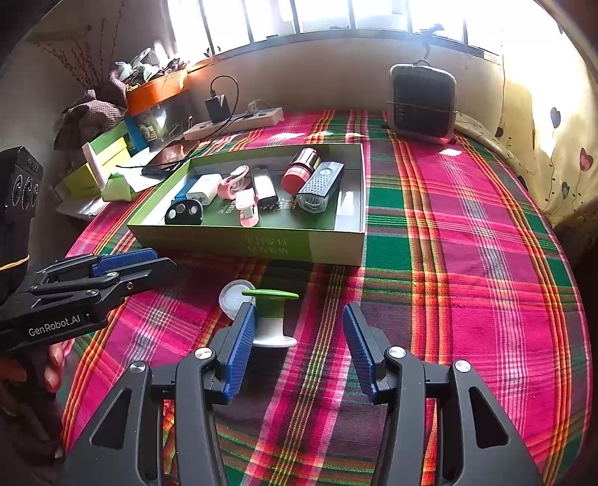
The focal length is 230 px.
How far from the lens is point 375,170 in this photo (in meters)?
0.259

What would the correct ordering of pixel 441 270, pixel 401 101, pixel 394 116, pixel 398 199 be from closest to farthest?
pixel 441 270 < pixel 398 199 < pixel 401 101 < pixel 394 116

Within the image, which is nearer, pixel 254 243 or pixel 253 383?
pixel 253 383

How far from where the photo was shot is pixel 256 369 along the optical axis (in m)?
0.128

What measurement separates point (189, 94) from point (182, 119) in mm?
90

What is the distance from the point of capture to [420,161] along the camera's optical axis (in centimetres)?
26.7

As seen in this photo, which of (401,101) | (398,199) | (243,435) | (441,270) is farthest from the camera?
(401,101)

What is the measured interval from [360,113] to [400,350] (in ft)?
1.688

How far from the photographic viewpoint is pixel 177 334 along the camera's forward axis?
0.491 feet

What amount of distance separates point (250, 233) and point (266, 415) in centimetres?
12.3

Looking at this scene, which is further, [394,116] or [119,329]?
[394,116]

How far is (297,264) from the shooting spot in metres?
0.178

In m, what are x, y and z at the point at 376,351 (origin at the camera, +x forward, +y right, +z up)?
(0.076, 0.029, -0.037)

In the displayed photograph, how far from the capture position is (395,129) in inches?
12.68

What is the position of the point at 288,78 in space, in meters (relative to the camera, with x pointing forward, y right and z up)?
(0.477, -0.023, 0.449)

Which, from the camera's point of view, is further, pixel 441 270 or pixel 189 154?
pixel 189 154

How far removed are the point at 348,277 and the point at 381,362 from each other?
9.6 cm

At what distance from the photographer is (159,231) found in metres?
0.190

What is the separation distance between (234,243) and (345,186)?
0.435ft

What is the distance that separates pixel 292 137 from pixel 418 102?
22.7 centimetres

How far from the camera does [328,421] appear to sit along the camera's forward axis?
101 mm

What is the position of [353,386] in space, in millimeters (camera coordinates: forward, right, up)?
(113, 32, -78)

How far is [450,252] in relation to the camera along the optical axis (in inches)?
6.38
